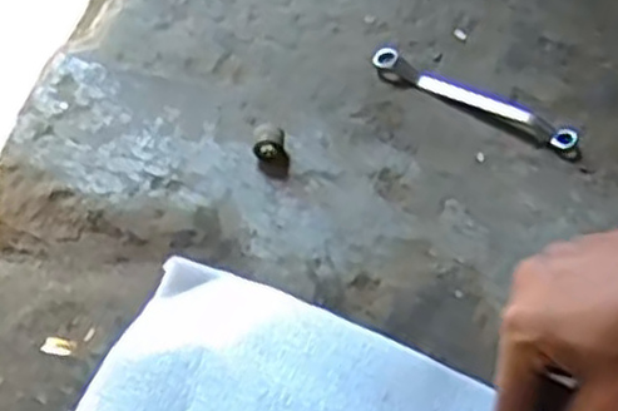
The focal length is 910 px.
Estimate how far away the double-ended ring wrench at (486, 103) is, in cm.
79.7
